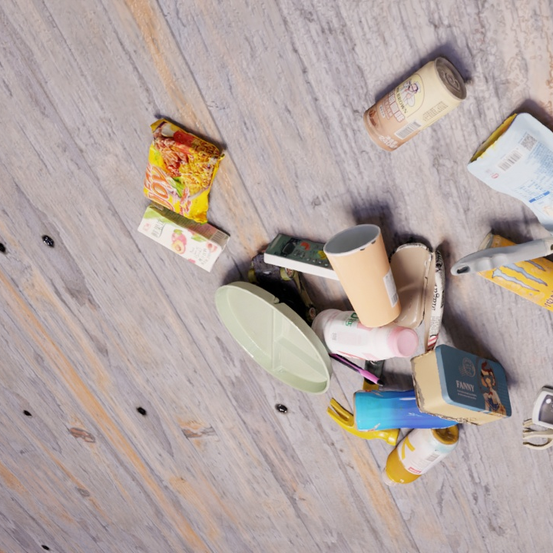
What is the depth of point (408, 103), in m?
0.783
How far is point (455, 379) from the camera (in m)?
0.973
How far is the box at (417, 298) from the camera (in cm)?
97.6
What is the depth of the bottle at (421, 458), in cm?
119.9
